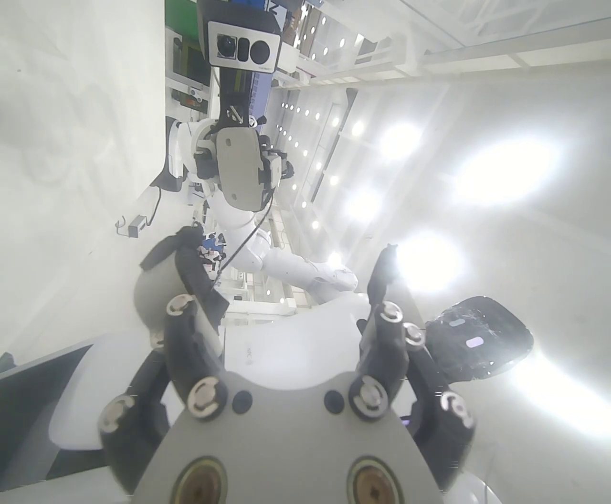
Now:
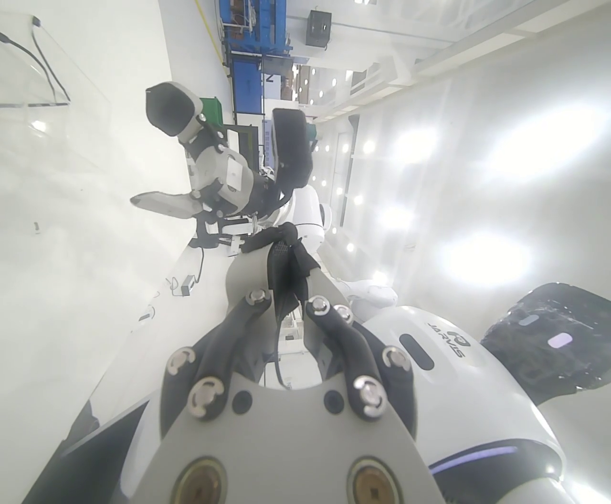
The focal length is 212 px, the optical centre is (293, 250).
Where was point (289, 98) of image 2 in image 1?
[290, 42]
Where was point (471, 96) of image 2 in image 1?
[461, 108]
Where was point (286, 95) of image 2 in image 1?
[288, 37]
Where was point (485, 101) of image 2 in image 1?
[469, 118]
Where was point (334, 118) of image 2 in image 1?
[332, 84]
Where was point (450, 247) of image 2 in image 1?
[400, 245]
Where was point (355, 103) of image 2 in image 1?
[357, 75]
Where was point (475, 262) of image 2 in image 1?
[415, 262]
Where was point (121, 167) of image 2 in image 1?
[82, 58]
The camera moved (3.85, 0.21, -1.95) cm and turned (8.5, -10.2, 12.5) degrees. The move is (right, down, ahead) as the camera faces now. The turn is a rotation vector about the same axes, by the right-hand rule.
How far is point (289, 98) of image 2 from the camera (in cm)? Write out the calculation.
Match in image 1: (290, 42)
Lens distortion: small
Without the rotation = (290, 42) rotated by (-8.5, 10.2, -12.5) degrees = (289, 98)
Disparity in x = 289 - 289 = 0 px, too small to triangulate
Depth by eye: about 591.6 cm
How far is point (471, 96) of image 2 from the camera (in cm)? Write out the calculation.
Match in image 1: (461, 108)
Lens distortion: small
Without the rotation = (461, 108) rotated by (-8.5, 10.2, -12.5) degrees = (474, 95)
Disparity in x = 474 - 471 = 3 px, too small to triangulate
Depth by eye: about 395.4 cm
